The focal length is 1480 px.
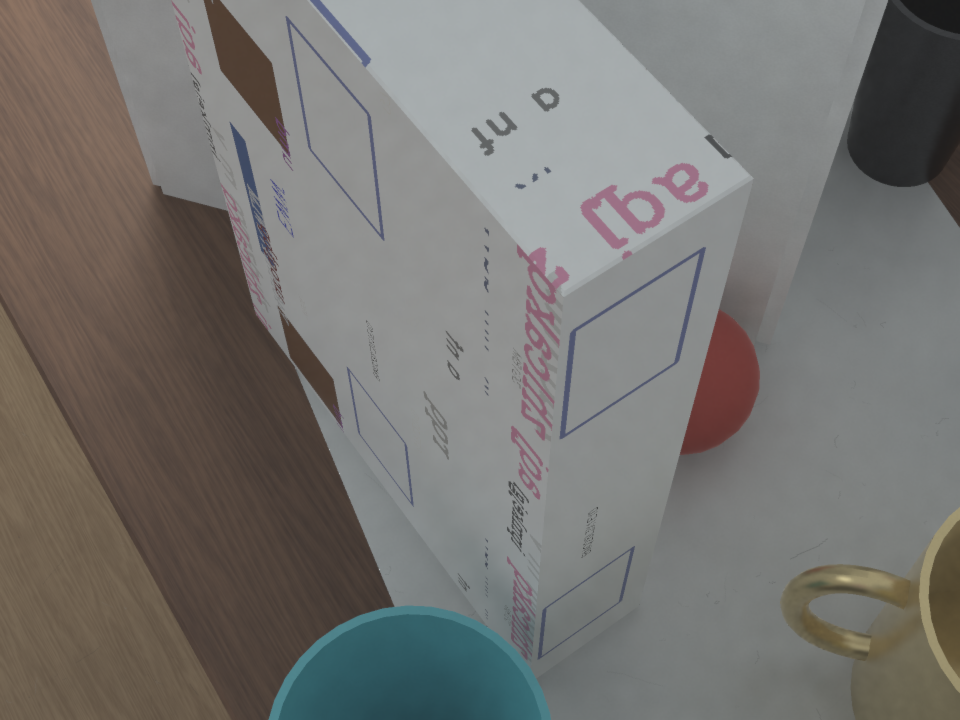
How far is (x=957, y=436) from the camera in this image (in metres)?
0.613

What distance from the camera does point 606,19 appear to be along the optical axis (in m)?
0.486

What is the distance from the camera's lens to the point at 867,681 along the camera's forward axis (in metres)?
0.537

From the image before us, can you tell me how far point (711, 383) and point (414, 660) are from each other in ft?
0.508

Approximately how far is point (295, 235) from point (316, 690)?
152mm

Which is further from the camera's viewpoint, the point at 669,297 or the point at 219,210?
the point at 219,210

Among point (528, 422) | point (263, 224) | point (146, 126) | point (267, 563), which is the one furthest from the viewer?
point (146, 126)

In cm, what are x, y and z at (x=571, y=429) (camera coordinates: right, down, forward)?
(2.3, 1.8, 37.9)

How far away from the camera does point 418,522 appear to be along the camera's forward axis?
0.580 m

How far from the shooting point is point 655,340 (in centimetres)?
36.7

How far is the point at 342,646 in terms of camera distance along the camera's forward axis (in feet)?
1.611

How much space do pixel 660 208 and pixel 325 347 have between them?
0.251m

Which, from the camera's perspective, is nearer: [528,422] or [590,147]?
[590,147]

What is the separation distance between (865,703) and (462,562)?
156 mm

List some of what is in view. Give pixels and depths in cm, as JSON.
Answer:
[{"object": "mug", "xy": [900, 634], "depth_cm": 49.4}]

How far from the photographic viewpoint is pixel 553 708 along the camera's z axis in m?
0.559

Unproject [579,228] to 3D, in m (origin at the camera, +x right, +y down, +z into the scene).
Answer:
(0.022, -0.029, 0.321)

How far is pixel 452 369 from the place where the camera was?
0.419m
